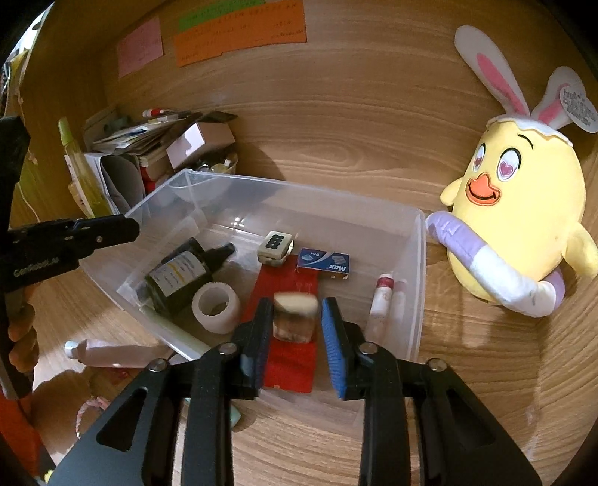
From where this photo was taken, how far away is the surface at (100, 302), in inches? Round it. 8 in
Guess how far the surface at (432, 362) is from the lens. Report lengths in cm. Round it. 6 cm
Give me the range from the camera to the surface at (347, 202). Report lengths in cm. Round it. 19 cm
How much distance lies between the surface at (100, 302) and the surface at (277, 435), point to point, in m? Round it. 0.25 m
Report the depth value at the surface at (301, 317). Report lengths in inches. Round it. 5 in
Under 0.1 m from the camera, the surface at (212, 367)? yes
